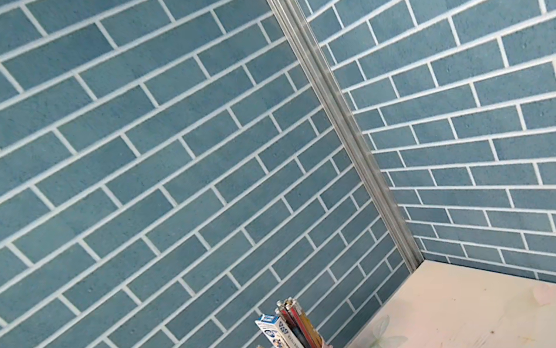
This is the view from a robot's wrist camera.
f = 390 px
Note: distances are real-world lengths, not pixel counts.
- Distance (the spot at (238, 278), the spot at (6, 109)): 0.361 m
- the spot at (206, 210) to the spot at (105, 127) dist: 0.170 m
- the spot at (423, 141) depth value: 0.666 m
